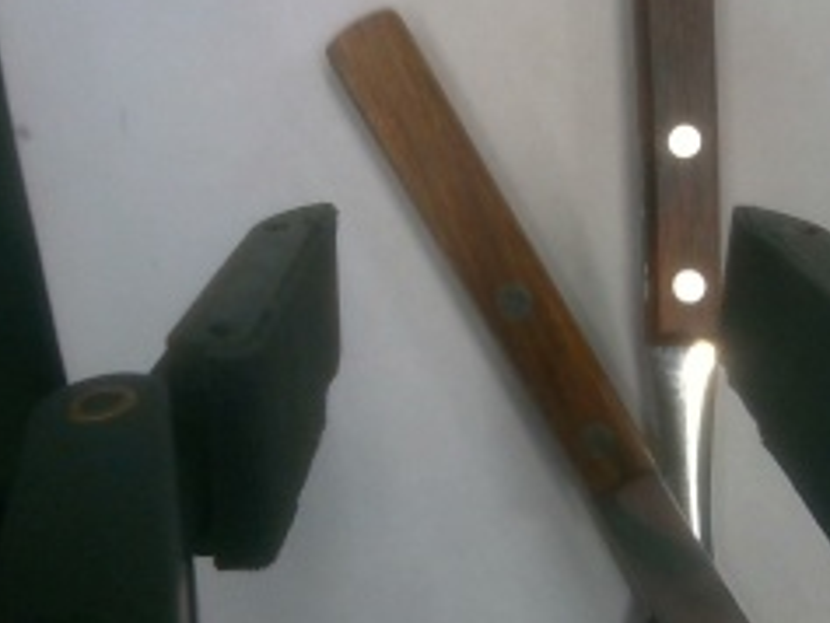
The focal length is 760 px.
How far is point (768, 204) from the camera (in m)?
0.149
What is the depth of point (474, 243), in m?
0.138
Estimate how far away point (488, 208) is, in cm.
13.9
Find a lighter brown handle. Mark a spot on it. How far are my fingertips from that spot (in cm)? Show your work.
Where the fingertips would meet: at (521, 251), depth ≈ 11.2 cm
Lighter brown handle: at (376, 57), depth ≈ 14.4 cm
Forward = object depth − fingertip depth = 14.4 − 11.2 = 3.2 cm
Right of the fingertips ≈ -2.5 cm
Down from the fingertips ≈ -3.5 cm
Distance = √(forward² + right² + down²) = √(3.2² + (-2.5)² + (-3.5)²) = 5.4 cm
